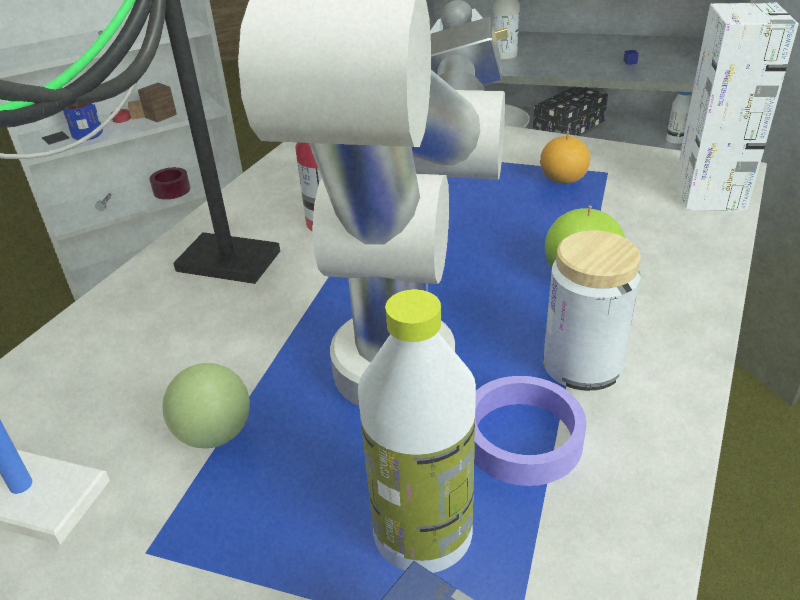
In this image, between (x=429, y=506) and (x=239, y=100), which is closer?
(x=429, y=506)

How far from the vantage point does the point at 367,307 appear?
1.889ft

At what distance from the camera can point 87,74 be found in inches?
21.77

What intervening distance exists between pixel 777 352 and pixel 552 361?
127.9cm

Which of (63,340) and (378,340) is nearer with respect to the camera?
(378,340)

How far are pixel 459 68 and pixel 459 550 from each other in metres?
0.486

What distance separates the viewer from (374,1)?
37.8 centimetres

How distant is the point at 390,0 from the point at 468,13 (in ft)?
1.829

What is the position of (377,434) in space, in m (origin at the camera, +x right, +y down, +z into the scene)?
(-0.013, 0.077, 0.425)

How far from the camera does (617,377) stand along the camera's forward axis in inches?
24.34

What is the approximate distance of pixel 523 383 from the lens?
1.968 feet

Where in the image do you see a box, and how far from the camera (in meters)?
[733, 103], 0.768 meters

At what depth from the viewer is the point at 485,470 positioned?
557 mm

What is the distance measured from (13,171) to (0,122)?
268.0 centimetres

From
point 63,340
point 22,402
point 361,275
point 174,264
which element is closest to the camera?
point 361,275

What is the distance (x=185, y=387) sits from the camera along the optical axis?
0.555 meters

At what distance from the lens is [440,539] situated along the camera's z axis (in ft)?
1.554

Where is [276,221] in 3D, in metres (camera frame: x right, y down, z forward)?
(-0.145, -0.092, 0.870)
